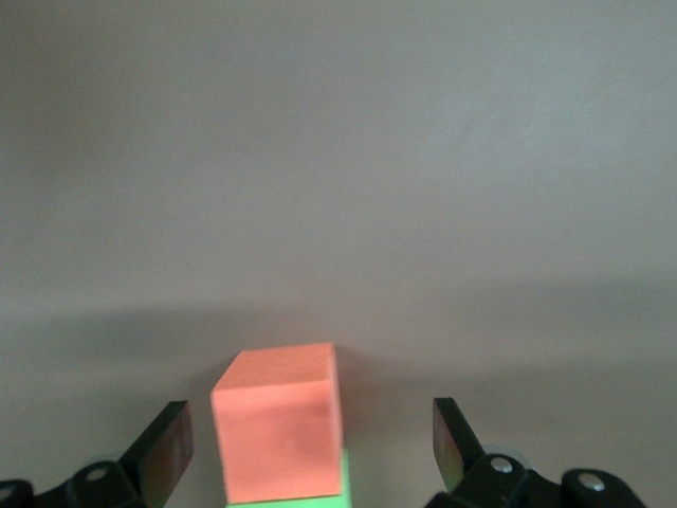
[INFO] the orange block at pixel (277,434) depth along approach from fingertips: 30 millimeters
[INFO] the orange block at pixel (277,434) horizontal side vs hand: Left
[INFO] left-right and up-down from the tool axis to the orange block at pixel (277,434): 19 millimeters left and 30 millimeters down
